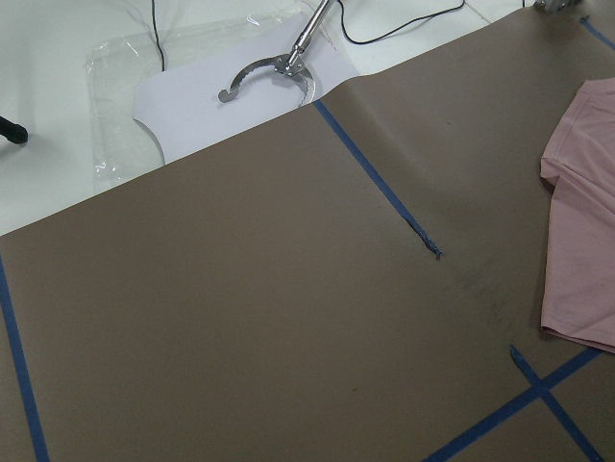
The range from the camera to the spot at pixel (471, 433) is 0.377 metres.
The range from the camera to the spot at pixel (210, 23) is 0.801 metres.
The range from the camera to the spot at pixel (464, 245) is 0.461 metres.
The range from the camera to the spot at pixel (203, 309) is 0.436 metres.
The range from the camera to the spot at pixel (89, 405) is 0.396 metres.
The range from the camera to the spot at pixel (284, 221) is 0.481 metres.
